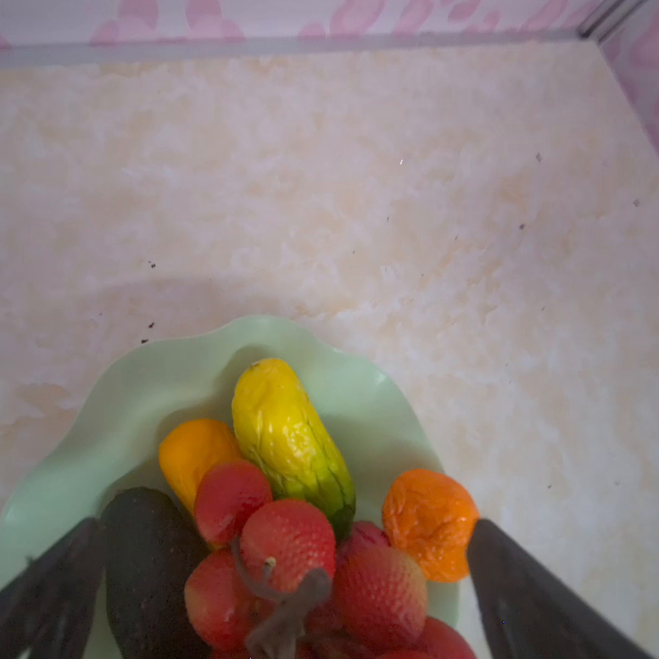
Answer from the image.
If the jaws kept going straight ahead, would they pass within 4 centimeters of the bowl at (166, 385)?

no

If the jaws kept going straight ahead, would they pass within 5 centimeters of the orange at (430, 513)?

no

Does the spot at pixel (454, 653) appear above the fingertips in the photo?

no

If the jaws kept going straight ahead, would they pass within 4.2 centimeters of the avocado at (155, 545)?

no

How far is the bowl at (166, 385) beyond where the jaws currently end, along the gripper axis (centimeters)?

10.4 centimeters

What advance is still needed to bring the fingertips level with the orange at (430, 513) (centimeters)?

6.4 centimeters

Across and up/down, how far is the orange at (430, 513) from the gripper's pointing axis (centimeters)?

7.4 centimeters right and 7.2 centimeters down

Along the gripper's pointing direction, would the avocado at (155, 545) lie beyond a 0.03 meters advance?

yes

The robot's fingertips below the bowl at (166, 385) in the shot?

yes

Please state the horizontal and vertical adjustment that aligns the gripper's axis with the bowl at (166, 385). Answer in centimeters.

6.1 centimeters left and 2.7 centimeters down

